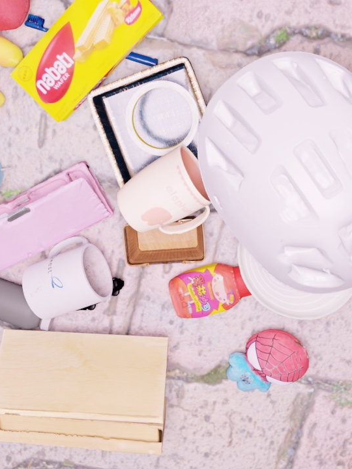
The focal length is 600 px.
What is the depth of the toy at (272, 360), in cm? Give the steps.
Edges: (228, 360), (308, 360)
Physical span ≈ 12.0 cm
Span in the image = 308 - 228 = 80 px
Depth = focal length × physical span / span in the image = 600 × 12.0 / 80 = 90.0 cm
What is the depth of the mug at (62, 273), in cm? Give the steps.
Edges: (23, 295), (106, 261)
Physical span ≈ 12.8 cm
Span in the image = √((106 - 23)² + (295 - 261)²) = 90 px
Depth = focal length × physical span / span in the image = 600 × 12.8 / 90 = 85.3 cm
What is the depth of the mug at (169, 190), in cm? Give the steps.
Edges: (121, 213), (199, 170)
Physical span ≈ 11.5 cm
Span in the image = √((199 - 121)² + (213 - 170)²) = 89 px
Depth = focal length × physical span / span in the image = 600 × 11.5 / 89 = 77.5 cm
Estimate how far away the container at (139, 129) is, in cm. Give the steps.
Edges: (102, 140), (204, 100)
Physical span ≈ 15.1 cm
Span in the image = √((204 - 102)² + (140 - 100)²) = 110 px
Depth = focal length × physical span / span in the image = 600 × 15.1 / 110 = 82.4 cm
